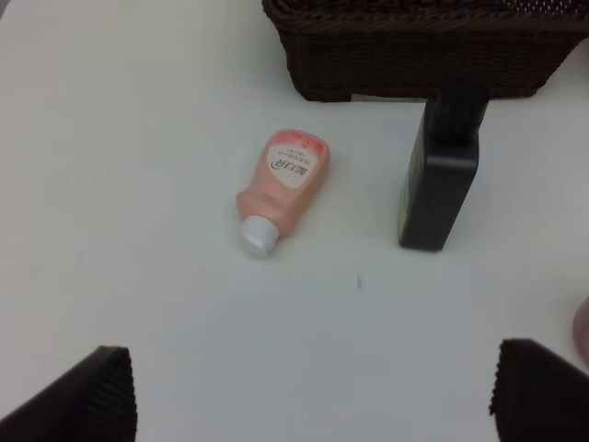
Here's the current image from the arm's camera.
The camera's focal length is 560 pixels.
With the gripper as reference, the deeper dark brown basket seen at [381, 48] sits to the right.
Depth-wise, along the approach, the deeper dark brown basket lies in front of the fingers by 38.7cm.
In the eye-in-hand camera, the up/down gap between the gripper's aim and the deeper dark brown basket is 2.8cm up.
